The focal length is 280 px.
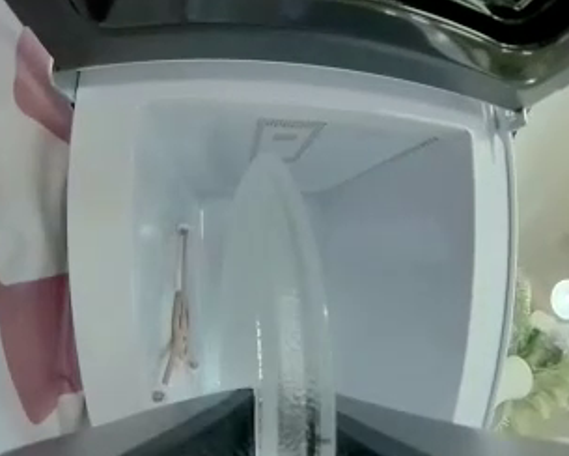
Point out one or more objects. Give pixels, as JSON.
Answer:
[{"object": "clear glass turntable plate", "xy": [284, 327]}]

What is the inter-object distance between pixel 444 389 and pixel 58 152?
0.262 m

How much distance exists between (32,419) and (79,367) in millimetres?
41

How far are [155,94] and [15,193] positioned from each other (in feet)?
0.235

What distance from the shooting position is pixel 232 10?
83 millimetres

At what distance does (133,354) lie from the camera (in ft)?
0.369

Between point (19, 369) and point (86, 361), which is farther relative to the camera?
point (86, 361)

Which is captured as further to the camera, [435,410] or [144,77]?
[435,410]

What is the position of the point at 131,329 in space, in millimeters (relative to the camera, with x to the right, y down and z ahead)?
(-70, 45, 113)

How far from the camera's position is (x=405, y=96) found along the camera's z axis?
5.40 inches

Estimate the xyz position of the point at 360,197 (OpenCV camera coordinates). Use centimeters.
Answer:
(8.3, -3.4, 30.2)

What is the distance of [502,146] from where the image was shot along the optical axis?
152 millimetres

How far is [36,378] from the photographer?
0.083 m

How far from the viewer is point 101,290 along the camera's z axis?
11.0cm

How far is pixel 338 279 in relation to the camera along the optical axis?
0.353 meters

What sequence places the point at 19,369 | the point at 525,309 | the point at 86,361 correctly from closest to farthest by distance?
the point at 19,369 < the point at 86,361 < the point at 525,309

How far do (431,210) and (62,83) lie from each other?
0.226m

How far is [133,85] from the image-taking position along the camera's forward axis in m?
0.113
